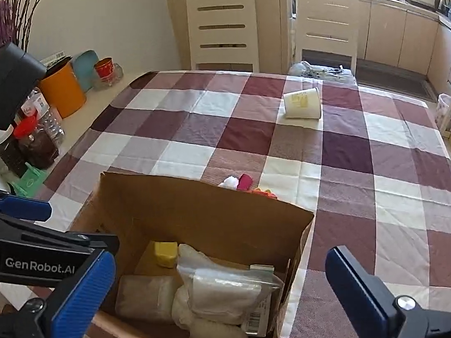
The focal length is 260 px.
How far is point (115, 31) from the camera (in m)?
0.94
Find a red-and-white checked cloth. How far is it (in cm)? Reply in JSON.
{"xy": [372, 168], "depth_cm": 46.1}
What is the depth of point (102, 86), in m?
0.79
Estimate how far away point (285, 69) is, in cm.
133.6
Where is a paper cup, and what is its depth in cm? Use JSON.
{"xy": [302, 103], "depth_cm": 52.9}
